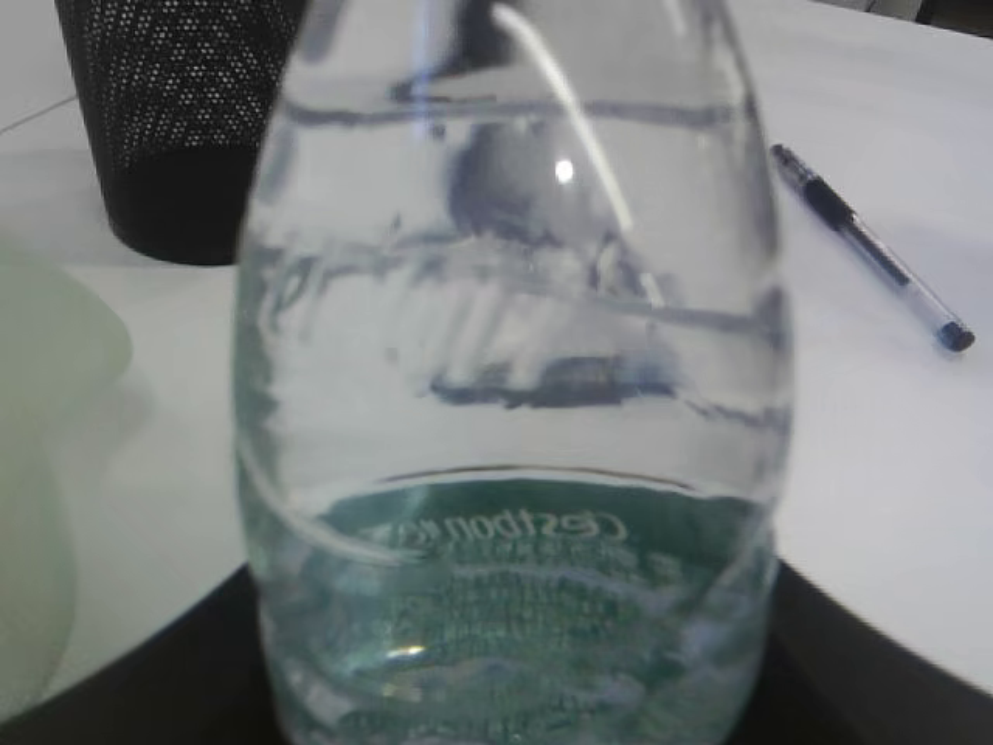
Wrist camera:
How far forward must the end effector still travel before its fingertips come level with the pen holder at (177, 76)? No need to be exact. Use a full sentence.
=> Only counting the approach direction, the pen holder at (177, 76) is forward of the fingertip plane by 14 centimeters.
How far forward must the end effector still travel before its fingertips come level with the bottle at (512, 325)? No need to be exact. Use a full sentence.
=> Only counting the approach direction, the bottle at (512, 325) is forward of the fingertip plane by 15 centimeters.
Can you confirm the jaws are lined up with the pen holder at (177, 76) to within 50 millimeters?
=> no
